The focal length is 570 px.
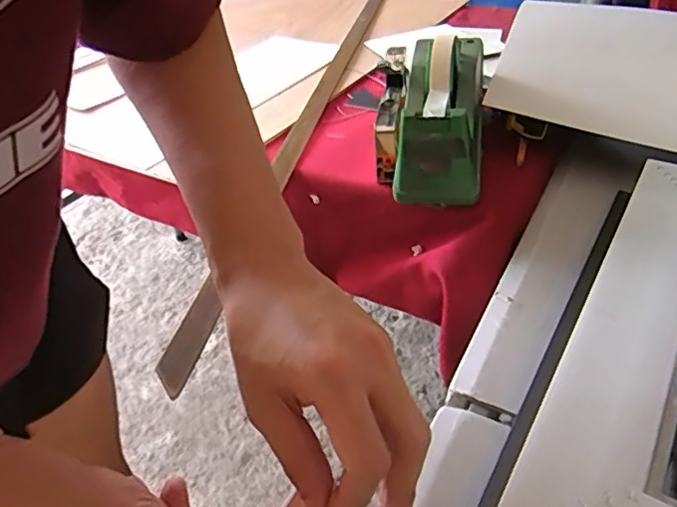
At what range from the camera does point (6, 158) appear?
10.85 inches

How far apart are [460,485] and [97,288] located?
436 mm

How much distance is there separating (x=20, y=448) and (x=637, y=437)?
0.305 meters

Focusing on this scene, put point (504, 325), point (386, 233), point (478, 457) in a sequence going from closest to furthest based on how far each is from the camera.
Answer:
1. point (478, 457)
2. point (504, 325)
3. point (386, 233)

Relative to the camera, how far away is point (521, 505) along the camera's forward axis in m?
0.292

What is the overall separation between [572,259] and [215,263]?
12.17 inches

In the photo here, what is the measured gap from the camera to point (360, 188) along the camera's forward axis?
55.7cm

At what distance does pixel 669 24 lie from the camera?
887 millimetres

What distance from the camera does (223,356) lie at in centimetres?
139.4

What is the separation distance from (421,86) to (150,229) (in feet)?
4.754

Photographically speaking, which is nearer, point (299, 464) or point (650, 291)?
point (299, 464)

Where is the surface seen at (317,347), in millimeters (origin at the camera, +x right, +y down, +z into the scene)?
(-8, 42, 274)

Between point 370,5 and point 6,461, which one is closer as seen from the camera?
point 6,461

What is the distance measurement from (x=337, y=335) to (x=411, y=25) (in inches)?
32.01

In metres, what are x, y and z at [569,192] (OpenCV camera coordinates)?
(0.232, -0.060, 0.539)

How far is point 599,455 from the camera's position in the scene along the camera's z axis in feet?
0.989

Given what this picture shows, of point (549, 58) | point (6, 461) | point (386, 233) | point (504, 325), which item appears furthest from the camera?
point (549, 58)

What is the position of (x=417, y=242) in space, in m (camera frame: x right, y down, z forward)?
(0.078, -0.012, 0.545)

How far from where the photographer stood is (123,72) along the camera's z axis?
359 millimetres

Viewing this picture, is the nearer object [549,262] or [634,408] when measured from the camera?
[634,408]

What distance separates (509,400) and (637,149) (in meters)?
0.302

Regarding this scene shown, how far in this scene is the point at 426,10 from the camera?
0.959 m

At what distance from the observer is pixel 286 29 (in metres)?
0.931
